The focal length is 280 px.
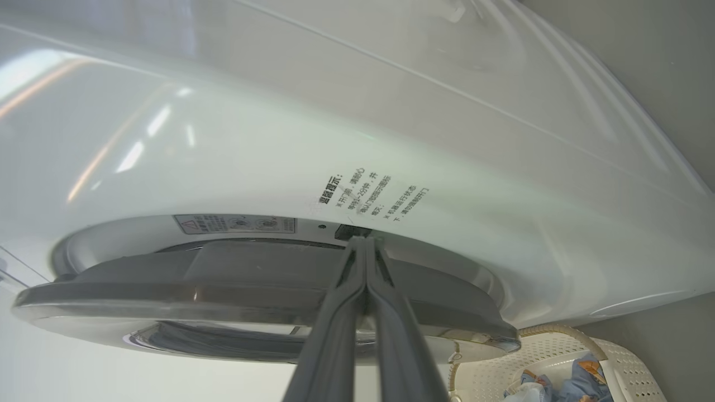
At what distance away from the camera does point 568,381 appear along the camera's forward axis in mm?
422

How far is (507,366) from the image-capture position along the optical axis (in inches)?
18.17

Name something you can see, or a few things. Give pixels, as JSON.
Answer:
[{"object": "door", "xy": [168, 290]}]
